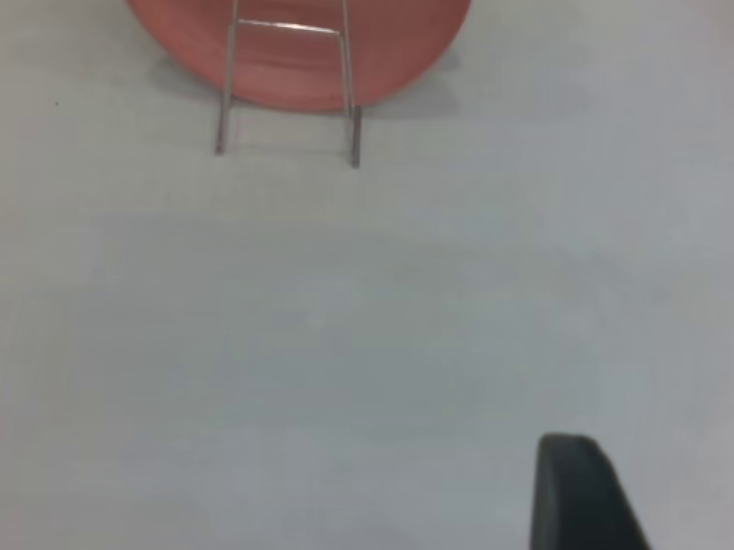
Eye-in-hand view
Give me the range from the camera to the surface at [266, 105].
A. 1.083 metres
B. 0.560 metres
B.
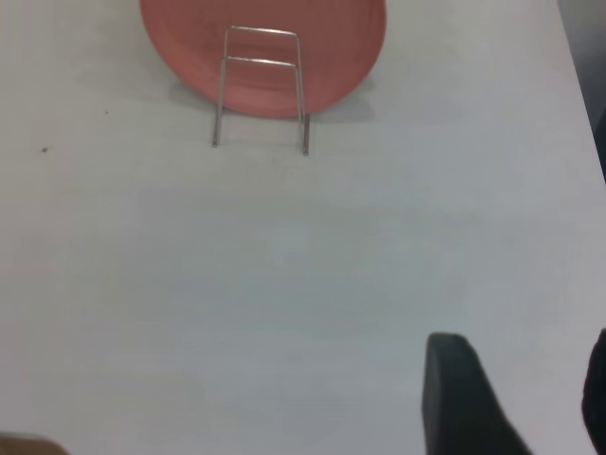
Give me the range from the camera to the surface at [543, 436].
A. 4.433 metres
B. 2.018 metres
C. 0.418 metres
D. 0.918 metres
C.
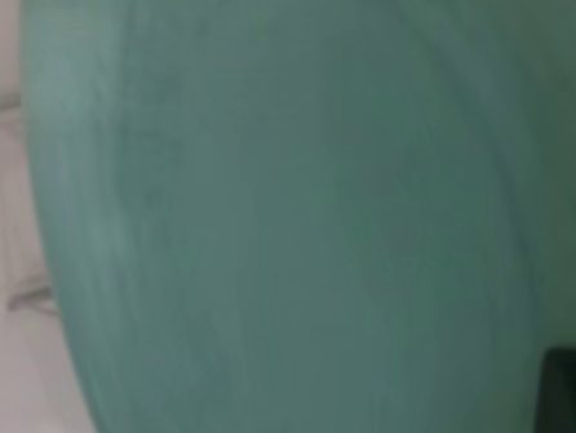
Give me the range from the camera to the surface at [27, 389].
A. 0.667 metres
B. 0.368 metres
B.
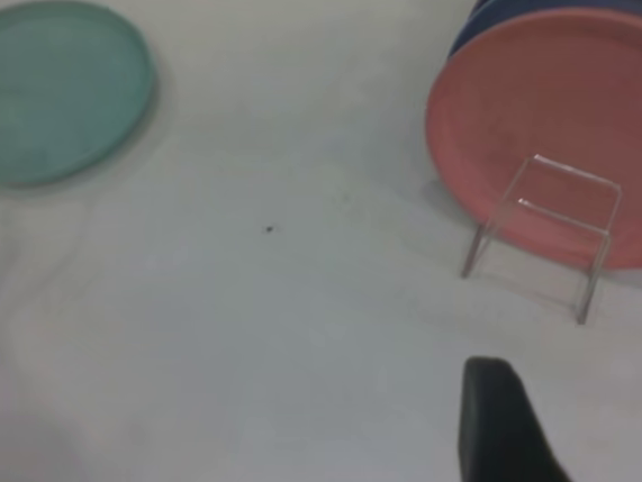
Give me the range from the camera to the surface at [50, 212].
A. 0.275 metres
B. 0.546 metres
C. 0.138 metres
B.
